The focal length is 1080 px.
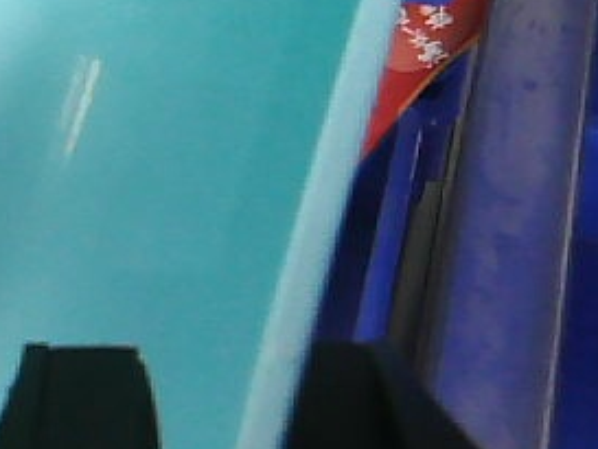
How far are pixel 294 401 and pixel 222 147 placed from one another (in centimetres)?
11.9

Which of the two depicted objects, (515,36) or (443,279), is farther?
(515,36)

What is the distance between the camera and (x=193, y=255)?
0.703ft

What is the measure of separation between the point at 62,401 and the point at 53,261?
0.368 ft

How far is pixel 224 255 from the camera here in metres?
0.22

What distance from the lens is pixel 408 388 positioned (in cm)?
10.7

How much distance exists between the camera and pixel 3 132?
0.21 meters

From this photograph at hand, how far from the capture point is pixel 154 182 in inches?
8.44

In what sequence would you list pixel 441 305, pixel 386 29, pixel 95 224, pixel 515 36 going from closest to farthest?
pixel 386 29
pixel 95 224
pixel 441 305
pixel 515 36

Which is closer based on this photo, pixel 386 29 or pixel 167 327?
pixel 386 29

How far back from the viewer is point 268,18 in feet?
0.74

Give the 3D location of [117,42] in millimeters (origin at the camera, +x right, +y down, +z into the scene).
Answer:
(-38, -38, 221)

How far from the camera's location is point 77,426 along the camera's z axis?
0.325ft

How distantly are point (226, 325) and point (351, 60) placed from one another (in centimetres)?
9.9

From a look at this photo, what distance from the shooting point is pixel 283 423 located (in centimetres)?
10.0

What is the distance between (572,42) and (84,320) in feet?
0.79

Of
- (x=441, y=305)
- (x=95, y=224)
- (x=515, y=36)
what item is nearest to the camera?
(x=95, y=224)

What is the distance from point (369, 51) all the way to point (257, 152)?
0.09 metres

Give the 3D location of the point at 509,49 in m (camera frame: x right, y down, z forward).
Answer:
(0.074, -0.062, 0.385)

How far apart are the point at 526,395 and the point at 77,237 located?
16.5 centimetres

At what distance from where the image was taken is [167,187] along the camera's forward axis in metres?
0.21

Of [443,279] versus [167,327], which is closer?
[167,327]

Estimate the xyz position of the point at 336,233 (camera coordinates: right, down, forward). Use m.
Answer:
(0.004, 0.001, 0.123)
